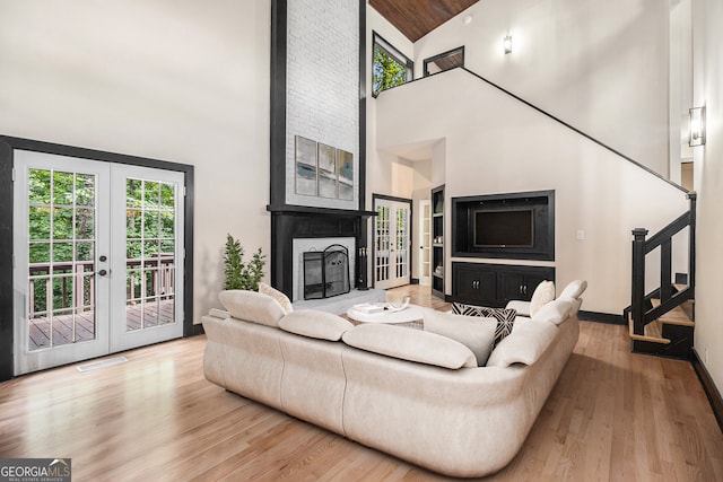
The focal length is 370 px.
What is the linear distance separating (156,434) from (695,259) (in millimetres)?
5002

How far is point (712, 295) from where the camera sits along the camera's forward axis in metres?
2.82

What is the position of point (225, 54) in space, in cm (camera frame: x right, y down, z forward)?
(-178, -244, 490)

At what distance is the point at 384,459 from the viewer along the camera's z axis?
2035 mm

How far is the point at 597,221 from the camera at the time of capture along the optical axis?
5258 millimetres

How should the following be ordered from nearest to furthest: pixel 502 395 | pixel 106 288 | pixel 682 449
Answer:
pixel 502 395
pixel 682 449
pixel 106 288

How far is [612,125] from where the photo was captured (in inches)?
236

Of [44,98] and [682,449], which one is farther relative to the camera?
[44,98]

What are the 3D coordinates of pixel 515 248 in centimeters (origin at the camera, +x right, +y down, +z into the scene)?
(251, 13, 609)

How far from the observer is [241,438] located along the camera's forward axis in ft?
7.40

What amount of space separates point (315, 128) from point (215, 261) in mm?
2759

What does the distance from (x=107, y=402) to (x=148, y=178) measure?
7.83 ft

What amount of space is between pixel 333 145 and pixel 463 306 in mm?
4657

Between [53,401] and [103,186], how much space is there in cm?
203

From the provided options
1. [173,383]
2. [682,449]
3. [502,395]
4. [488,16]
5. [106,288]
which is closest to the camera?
[502,395]

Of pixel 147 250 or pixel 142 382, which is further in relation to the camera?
pixel 147 250

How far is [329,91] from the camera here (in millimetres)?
6453

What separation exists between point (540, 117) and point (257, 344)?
5.28 meters

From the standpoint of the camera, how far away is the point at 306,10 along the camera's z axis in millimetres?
5980

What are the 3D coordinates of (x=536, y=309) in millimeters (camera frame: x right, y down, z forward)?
(1496, 591, 3207)

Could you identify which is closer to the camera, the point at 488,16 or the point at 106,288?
the point at 106,288

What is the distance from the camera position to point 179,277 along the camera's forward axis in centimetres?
448

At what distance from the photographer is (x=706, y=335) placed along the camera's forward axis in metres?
3.02
